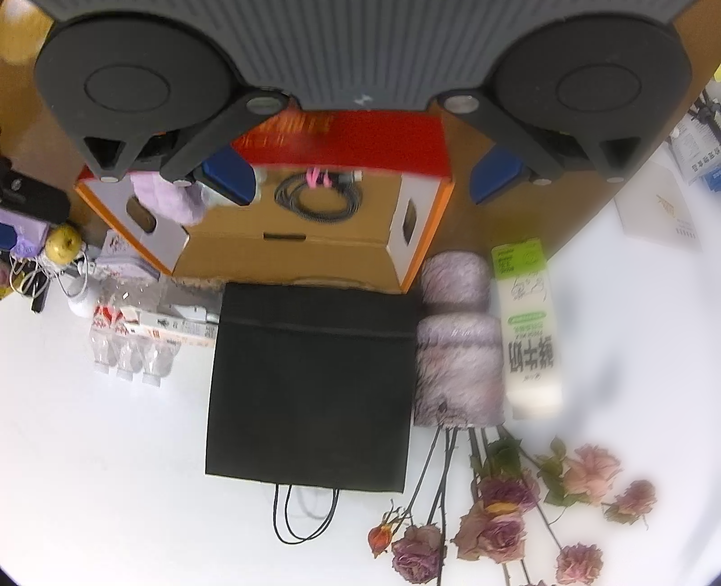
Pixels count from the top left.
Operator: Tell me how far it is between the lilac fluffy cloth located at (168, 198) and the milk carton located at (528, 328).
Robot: approx. 41.9 centimetres
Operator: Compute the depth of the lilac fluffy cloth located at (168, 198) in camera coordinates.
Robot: approx. 25.0 centimetres
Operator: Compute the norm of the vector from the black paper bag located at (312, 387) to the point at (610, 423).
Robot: approx. 56.7 centimetres
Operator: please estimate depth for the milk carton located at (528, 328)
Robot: approx. 38.2 centimetres
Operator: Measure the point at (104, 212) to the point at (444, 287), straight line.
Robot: approx. 42.8 centimetres
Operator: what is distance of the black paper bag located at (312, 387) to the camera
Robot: approx. 39.4 centimetres
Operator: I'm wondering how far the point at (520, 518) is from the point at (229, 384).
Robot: approx. 36.6 centimetres
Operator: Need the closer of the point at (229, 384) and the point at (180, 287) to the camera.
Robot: the point at (229, 384)
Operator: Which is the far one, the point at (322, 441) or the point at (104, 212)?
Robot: the point at (322, 441)
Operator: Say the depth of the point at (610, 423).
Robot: approx. 48.0 centimetres
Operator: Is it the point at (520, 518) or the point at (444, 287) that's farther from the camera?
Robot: the point at (444, 287)
